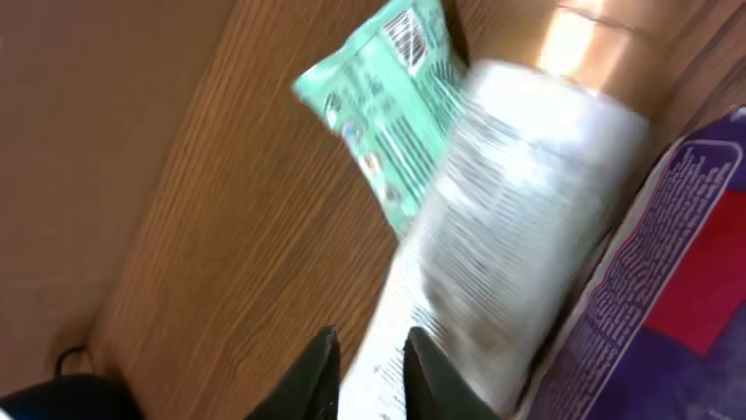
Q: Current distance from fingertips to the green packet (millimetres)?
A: Something like 131 millimeters.
